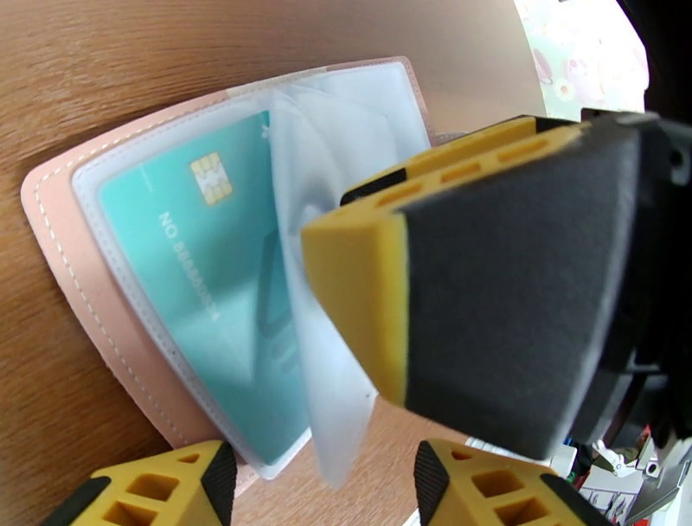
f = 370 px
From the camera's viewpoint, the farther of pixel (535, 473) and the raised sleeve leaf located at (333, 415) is the raised sleeve leaf located at (333, 415).
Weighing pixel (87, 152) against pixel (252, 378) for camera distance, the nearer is pixel (87, 152).
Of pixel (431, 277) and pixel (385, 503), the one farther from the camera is pixel (385, 503).
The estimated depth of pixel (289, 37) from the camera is ten centimetres.
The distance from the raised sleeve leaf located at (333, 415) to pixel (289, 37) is thirteen centimetres.
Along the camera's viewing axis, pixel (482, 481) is seven centimetres out.
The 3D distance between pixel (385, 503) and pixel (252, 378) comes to eleven centimetres.
